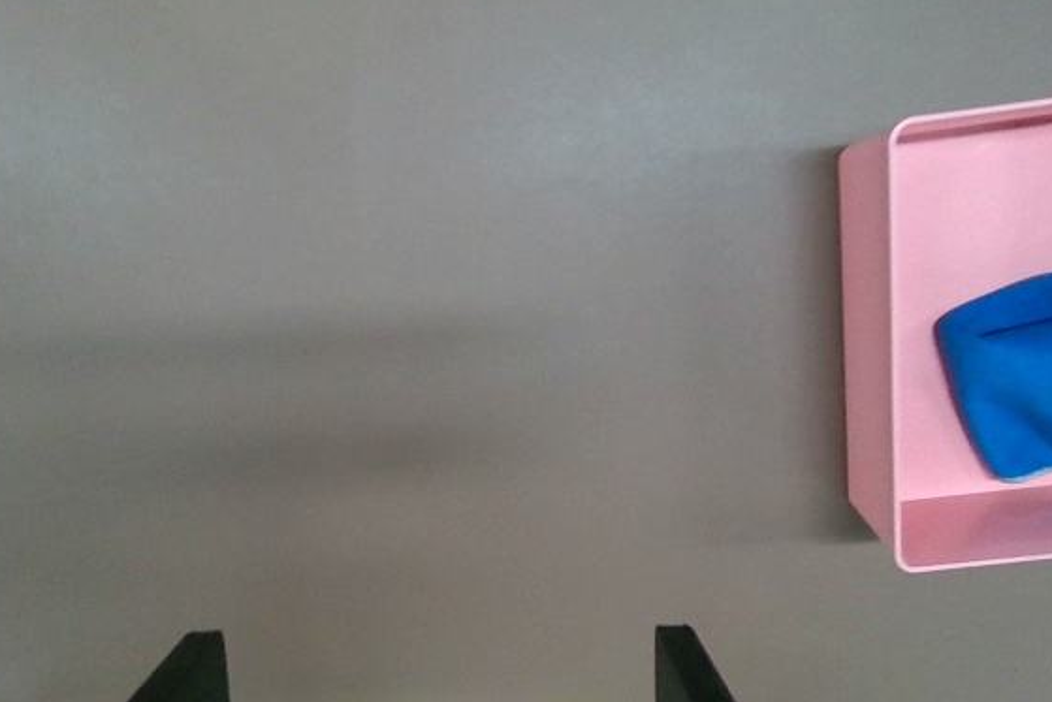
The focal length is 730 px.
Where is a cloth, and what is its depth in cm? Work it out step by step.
Location: (1015, 392)
Edges: (1005, 286), (1043, 472)
Size in the image = sqrt((1043 - 1005)^2 + (472 - 286)^2) = 190 px
Real size: about 15.9 cm
Distance = focal length * real size / size in the image = 730 * 15.9 / 190 = 61.1 cm
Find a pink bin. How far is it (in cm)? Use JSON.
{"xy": [868, 352], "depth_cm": 54.3}
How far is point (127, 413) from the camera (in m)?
0.634
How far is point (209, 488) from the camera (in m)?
0.645
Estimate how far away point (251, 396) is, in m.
0.625
